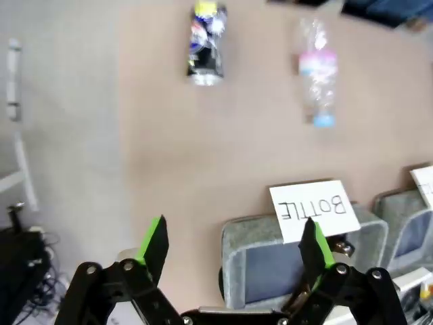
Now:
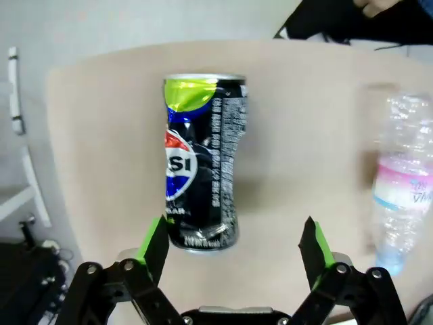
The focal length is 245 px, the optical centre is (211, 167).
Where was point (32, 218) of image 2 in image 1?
[21, 204]
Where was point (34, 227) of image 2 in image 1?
[21, 213]
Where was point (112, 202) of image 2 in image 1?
[127, 87]
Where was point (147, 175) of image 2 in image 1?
[147, 73]
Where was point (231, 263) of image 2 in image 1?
[191, 127]
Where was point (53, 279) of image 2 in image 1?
[39, 261]
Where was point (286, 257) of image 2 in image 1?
[225, 128]
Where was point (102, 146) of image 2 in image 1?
[126, 59]
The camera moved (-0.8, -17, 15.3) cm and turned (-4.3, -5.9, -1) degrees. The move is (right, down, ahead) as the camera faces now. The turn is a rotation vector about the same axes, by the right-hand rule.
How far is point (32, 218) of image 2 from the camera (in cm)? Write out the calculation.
Same point in image 1: (21, 204)
Lens distortion: too large to triangulate
Estimated depth ≈ 102.8 cm
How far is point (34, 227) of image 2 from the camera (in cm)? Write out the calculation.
Same point in image 1: (21, 213)
Lens distortion: too large to triangulate
Estimated depth ≈ 103.6 cm
